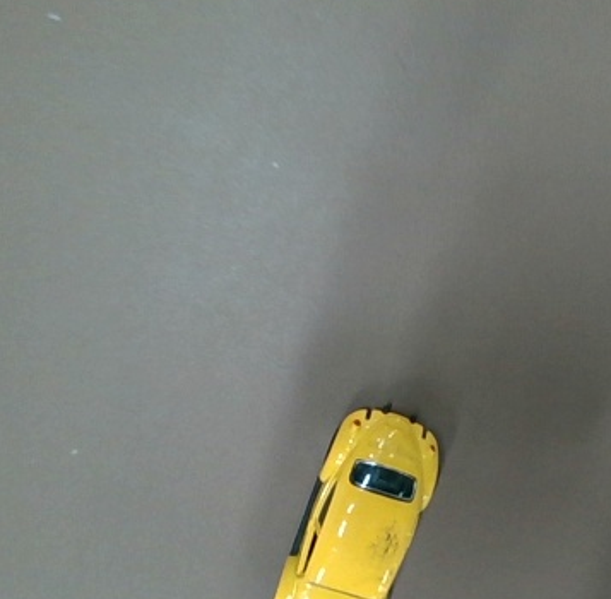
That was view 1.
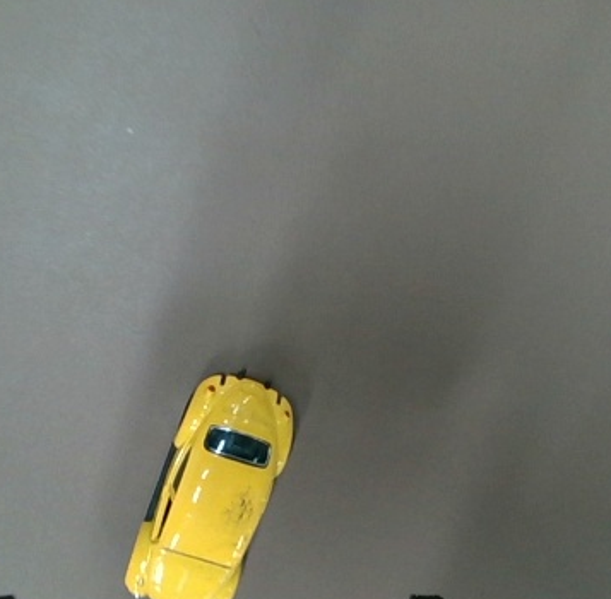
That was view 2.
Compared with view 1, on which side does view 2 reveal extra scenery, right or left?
right
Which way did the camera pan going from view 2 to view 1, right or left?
left
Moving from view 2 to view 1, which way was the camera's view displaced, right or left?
left
